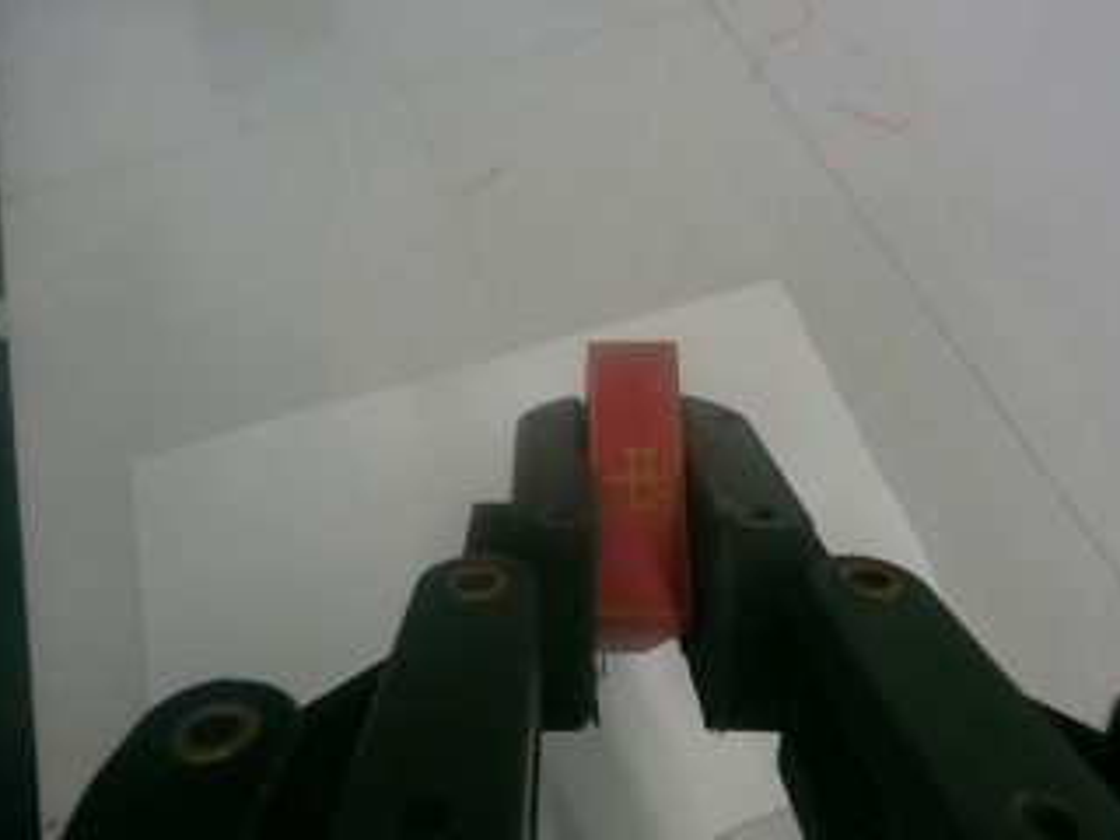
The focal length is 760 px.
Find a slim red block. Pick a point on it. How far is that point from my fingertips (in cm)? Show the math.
Where the fingertips would meet: at (618, 463), depth ~ 11.2 cm
Slim red block: at (635, 481), depth ~ 9.0 cm
Forward = object depth - fingertip depth = 9.0 - 11.2 = -2.2 cm
Right of the fingertips ~ 0.0 cm
Down from the fingertips ~ 0.1 cm
Distance = sqrt(forward**2 + right**2 + down**2) = sqrt((-2.2)**2 + 0.0**2 + 0.1**2) = 2.2 cm
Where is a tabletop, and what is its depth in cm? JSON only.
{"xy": [1041, 211], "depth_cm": 18.4}
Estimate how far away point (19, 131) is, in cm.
20.0
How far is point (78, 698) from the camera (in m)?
0.139
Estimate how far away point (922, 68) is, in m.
0.206
